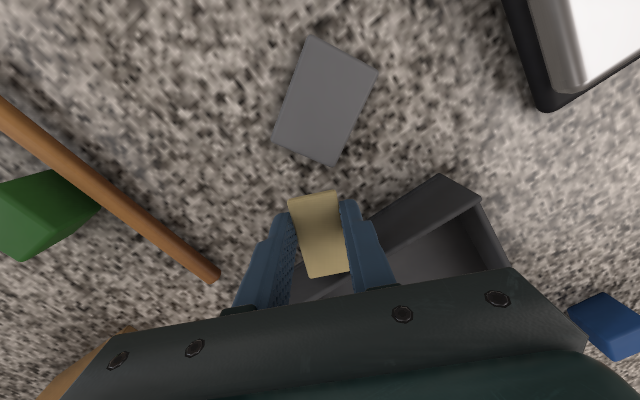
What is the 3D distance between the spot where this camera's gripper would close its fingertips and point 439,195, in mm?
87

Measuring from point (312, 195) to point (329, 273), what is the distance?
0.06 metres

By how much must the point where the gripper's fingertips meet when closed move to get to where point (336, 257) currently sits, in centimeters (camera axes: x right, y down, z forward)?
(1.2, 2.5, 0.6)

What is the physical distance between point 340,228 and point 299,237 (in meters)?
0.03

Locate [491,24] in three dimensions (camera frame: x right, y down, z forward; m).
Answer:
(0.109, -0.112, 0.154)

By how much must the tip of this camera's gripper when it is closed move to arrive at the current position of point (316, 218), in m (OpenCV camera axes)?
(-0.001, -0.001, -0.006)

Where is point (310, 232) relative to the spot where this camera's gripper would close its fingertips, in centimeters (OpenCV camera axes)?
(-0.4, 0.8, -0.3)

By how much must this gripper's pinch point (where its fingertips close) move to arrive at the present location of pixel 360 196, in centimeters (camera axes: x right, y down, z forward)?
(3.4, -1.5, 4.3)

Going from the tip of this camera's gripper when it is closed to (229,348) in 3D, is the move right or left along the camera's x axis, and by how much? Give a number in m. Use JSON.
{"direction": "left", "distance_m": 0.020}

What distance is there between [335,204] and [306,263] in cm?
4.6

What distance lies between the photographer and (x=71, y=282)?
213 millimetres

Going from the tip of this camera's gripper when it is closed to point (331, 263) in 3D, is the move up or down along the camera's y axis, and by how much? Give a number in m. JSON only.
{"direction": "down", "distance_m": 0.030}

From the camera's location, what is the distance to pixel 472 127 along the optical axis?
179 millimetres

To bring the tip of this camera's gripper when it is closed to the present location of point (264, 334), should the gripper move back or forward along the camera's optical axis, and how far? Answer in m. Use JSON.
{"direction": "back", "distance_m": 0.094}

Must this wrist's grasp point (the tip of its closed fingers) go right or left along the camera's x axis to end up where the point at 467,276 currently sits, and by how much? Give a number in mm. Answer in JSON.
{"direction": "right", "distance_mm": 38}

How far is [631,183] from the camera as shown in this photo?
204 millimetres

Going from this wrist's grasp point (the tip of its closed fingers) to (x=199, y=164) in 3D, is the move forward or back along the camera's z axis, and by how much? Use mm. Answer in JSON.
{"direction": "forward", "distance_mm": 26}

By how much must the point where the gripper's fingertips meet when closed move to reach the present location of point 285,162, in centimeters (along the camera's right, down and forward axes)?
(-2.4, -4.1, 2.9)

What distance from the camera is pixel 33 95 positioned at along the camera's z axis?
15.6 centimetres

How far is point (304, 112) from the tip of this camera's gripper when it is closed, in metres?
0.07
